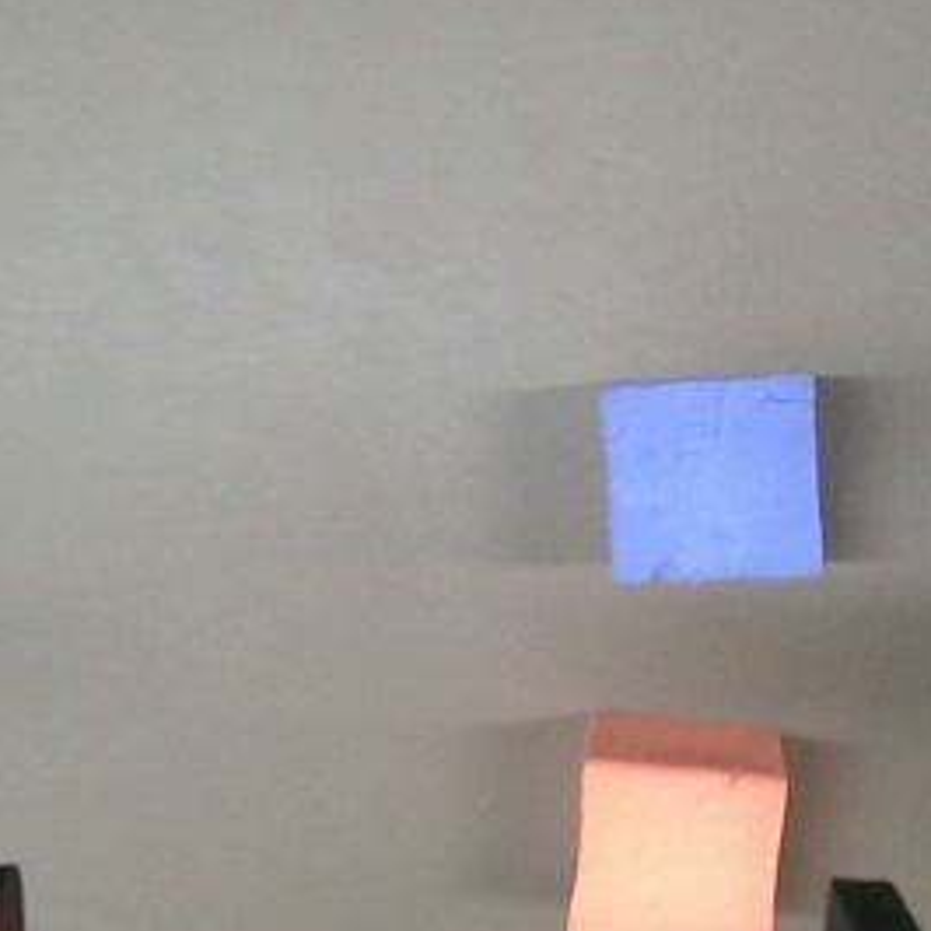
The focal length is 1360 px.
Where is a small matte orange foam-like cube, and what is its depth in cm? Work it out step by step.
Position in the image: (684, 796)
Edges: (583, 834), (779, 853)
Span in the image = √((779 - 583)² + (853 - 834)²) = 197 px
Real span ≈ 5.9 cm
Depth = focal length × real span / span in the image = 1360 × 5.9 / 197 = 40.7 cm
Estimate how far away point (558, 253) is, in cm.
45.4
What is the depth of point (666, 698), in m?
0.46
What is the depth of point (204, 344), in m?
0.47
